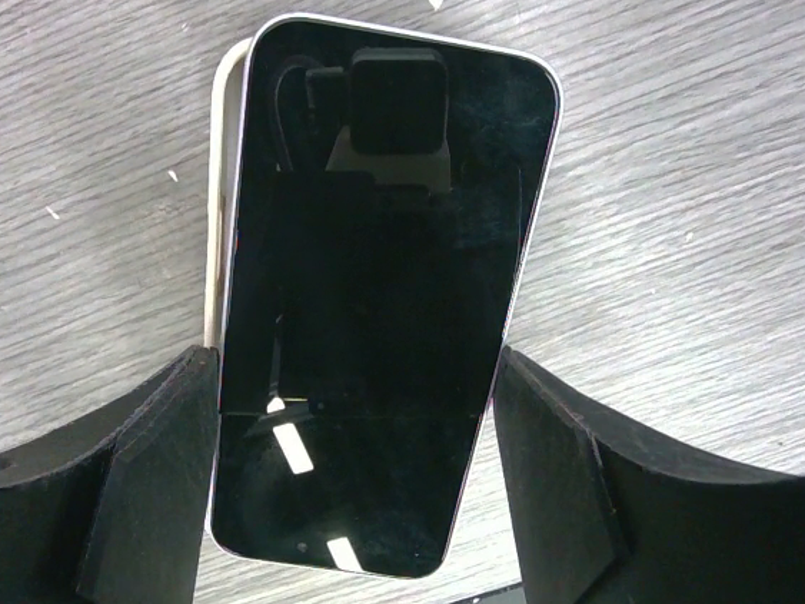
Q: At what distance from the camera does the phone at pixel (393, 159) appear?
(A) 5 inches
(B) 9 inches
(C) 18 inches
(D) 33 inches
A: (A) 5 inches
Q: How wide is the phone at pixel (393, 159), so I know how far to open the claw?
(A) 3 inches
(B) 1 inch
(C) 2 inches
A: (A) 3 inches
